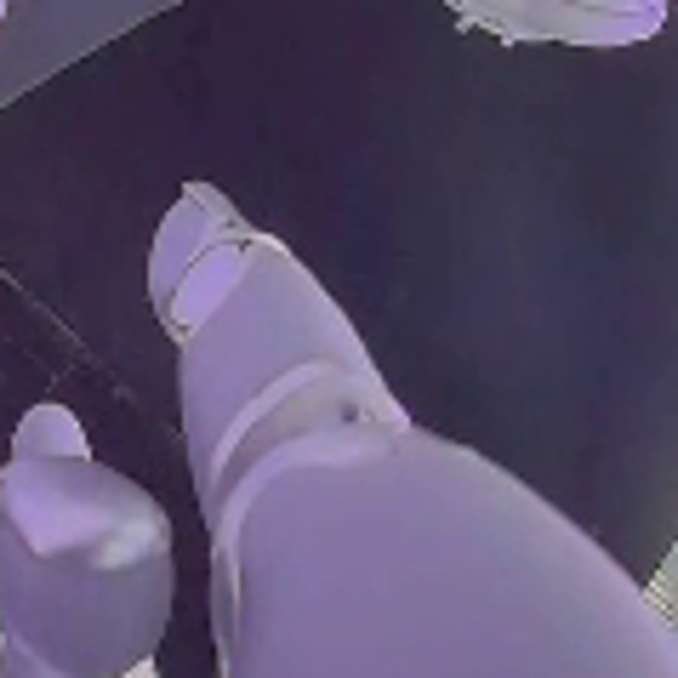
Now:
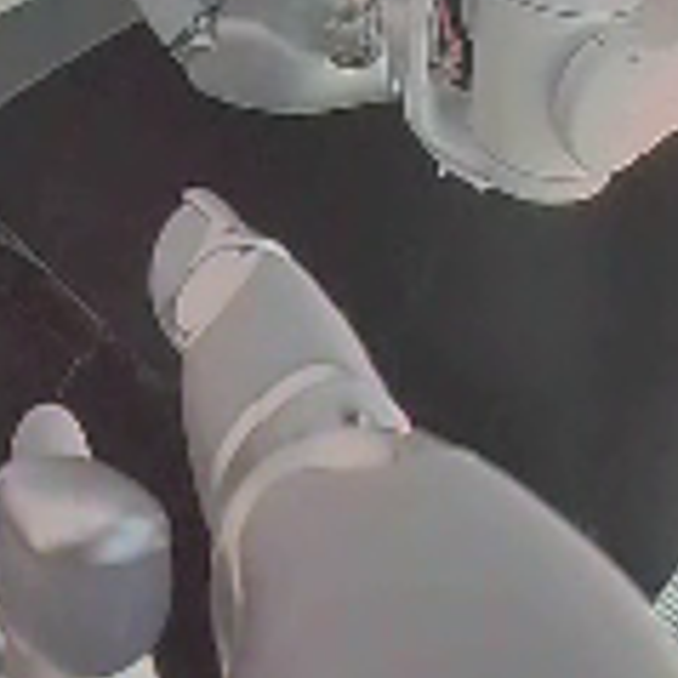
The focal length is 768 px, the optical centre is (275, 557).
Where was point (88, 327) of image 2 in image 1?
[67, 348]
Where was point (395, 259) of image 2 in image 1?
[371, 271]
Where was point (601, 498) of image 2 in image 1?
[580, 503]
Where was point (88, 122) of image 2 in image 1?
[63, 142]
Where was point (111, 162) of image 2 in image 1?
[86, 182]
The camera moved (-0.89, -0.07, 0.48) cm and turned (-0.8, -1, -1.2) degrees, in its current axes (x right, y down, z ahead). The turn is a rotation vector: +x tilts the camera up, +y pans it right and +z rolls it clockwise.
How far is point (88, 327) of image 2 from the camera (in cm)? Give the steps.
Same point in image 1: (67, 348)
Lens distortion: too large to triangulate
Depth by eye ≈ 85.0 cm
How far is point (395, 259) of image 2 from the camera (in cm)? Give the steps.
Same point in image 1: (371, 271)
Lens distortion: too large to triangulate
Depth by eye ≈ 108.1 cm
